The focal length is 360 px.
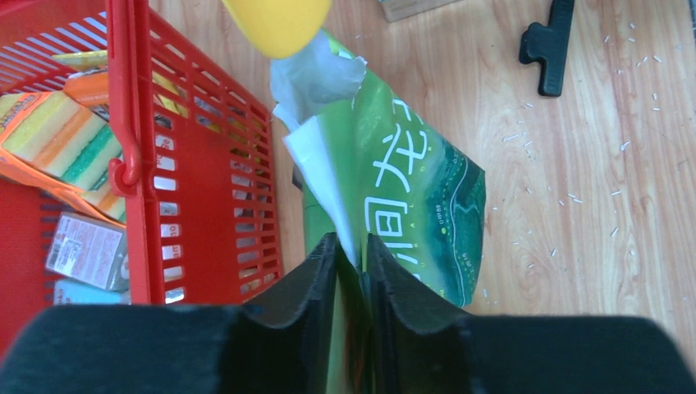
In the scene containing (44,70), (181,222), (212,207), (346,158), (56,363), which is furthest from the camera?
(44,70)

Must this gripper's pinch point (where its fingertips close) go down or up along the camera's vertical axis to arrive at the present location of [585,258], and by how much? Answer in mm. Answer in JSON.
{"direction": "down", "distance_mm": 40}

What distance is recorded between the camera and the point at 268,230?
1.349 ft

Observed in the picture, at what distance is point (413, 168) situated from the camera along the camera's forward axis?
23.7 cm

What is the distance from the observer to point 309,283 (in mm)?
92

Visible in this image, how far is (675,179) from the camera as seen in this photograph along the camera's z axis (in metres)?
0.329

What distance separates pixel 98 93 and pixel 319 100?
27.6 cm

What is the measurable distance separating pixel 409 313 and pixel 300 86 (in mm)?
138

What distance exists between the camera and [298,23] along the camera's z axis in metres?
0.165

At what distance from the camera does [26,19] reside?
269 mm

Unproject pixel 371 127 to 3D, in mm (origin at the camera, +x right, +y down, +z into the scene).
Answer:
(10, -42, 204)

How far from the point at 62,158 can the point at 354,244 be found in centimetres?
33.9

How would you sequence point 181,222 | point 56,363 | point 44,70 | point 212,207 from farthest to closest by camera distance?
point 44,70 > point 212,207 > point 181,222 > point 56,363

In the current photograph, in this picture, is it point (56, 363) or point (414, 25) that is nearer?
point (56, 363)

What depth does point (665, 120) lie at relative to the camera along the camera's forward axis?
33.2 centimetres

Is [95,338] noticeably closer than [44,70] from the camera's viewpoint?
Yes

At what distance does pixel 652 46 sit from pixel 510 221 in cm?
21.2

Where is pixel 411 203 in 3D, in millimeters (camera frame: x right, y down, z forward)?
(39, 2, 242)

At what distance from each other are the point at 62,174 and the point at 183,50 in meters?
0.169

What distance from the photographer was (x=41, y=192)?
1.379ft

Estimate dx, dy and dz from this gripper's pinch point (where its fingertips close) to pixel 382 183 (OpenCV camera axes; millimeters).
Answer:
(19, -28, 69)

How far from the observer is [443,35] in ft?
1.297

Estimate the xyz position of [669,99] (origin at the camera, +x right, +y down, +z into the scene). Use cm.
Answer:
(29.8, -9.5, 33.1)

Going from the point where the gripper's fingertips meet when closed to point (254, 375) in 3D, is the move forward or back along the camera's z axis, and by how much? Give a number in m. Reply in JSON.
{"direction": "back", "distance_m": 0.111}

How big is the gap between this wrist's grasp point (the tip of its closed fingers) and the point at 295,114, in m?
0.065

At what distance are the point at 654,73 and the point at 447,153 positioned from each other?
24.7cm
